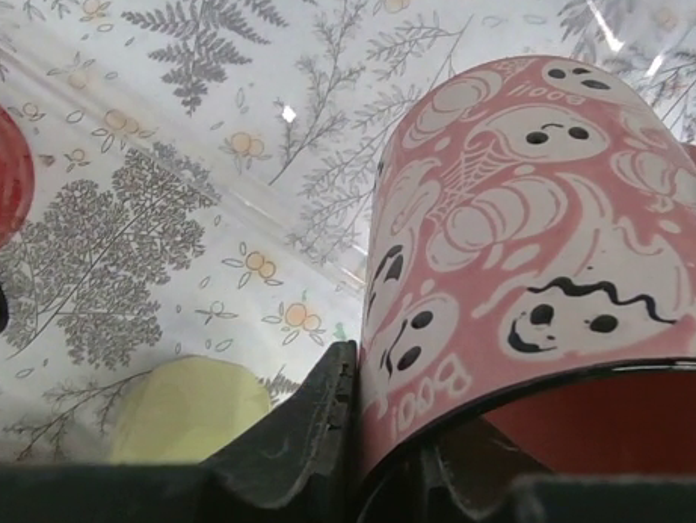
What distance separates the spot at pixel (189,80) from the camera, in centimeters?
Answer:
32 cm from the camera.
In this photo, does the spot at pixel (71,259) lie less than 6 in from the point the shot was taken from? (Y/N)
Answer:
N
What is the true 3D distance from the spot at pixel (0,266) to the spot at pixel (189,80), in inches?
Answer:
Roughly 5 in.
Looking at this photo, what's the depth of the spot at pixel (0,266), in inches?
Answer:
Depth: 13 in.
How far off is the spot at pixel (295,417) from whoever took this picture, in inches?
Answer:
Roughly 4 in from the viewpoint.
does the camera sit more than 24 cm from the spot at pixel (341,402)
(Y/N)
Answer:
N
